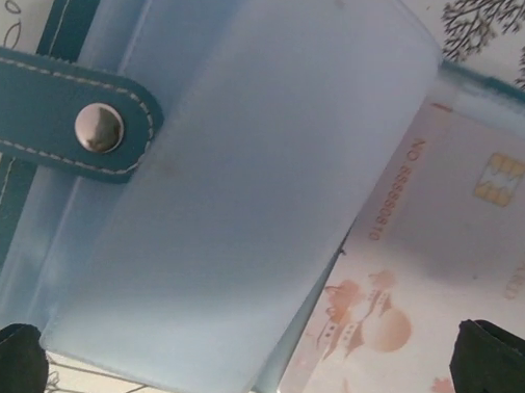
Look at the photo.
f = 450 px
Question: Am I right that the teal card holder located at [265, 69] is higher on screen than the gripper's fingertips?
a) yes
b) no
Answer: a)

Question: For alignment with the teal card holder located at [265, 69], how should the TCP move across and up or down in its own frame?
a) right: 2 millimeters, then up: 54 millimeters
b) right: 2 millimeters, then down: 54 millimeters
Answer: a)

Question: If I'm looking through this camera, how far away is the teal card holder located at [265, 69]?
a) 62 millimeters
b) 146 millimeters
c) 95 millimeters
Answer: c)

